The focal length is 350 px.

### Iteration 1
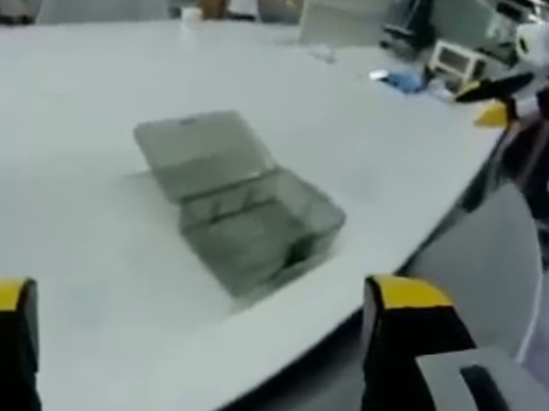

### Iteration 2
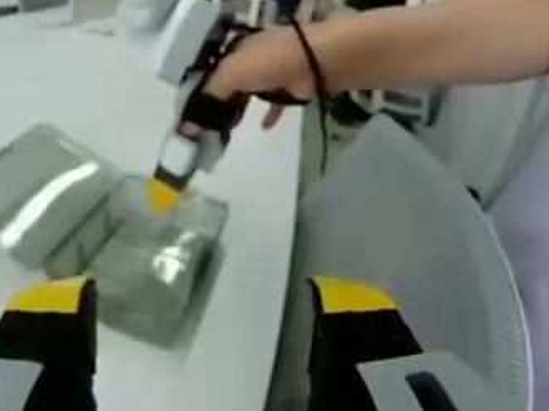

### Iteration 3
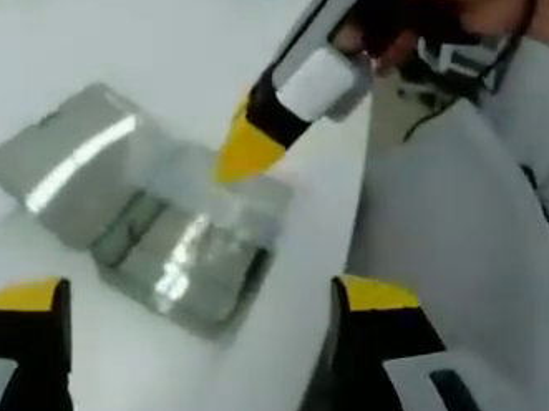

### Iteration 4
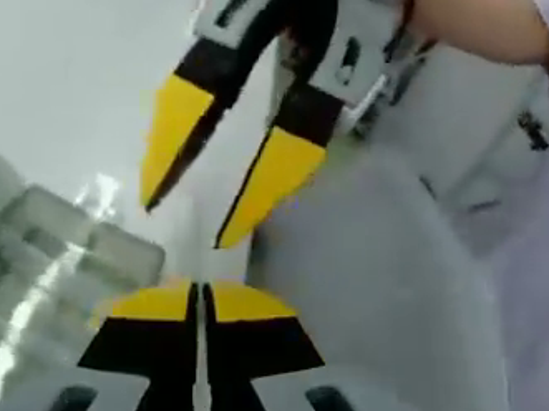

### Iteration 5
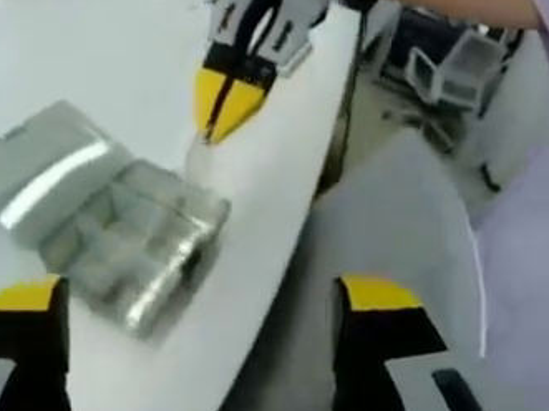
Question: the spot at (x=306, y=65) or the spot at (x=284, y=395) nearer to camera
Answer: The spot at (x=284, y=395).

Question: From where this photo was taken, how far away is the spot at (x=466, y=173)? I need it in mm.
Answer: 2302mm.

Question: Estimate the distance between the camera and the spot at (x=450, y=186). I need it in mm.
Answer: 312mm.

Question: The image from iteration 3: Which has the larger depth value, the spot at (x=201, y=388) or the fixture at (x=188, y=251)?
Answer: The fixture at (x=188, y=251).

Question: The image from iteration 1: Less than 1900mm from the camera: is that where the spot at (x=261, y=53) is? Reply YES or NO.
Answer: YES.

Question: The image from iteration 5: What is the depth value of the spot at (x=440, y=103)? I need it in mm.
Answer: 2114mm.

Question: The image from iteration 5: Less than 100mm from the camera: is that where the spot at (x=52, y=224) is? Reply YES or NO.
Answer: NO.

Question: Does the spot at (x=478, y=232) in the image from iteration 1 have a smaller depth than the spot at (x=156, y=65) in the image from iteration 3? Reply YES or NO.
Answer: YES.

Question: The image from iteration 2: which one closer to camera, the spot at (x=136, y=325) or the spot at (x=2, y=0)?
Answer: The spot at (x=136, y=325).

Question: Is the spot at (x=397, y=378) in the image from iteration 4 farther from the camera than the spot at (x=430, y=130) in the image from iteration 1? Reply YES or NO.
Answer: NO.

